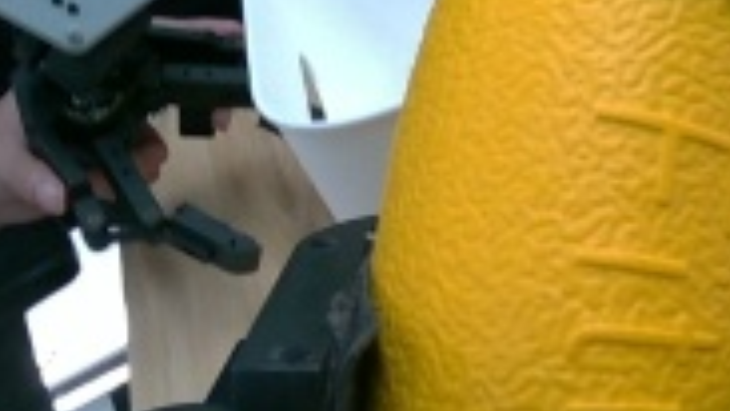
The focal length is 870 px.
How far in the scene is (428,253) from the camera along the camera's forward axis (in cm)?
7.8

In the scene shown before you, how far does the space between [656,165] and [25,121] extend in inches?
14.55

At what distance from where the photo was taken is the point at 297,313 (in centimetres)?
8.2

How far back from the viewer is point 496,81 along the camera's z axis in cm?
7.5

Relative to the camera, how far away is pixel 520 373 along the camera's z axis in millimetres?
71

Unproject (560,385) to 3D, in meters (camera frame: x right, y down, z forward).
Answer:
(0.016, 0.015, 0.070)

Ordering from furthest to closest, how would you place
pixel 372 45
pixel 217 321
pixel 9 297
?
pixel 9 297, pixel 217 321, pixel 372 45

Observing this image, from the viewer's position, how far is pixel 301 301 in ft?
0.278

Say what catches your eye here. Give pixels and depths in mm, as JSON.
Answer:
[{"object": "yellow curved tube", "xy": [600, 257], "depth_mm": 70}]

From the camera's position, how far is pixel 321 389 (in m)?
0.072

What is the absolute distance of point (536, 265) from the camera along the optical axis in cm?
7.1

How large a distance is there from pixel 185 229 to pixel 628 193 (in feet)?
1.075

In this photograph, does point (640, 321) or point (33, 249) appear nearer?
point (640, 321)

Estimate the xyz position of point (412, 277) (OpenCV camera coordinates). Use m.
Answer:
(0.005, 0.007, 0.079)

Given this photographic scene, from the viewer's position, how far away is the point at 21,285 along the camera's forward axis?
582 millimetres

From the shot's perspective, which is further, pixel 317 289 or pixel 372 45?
pixel 372 45
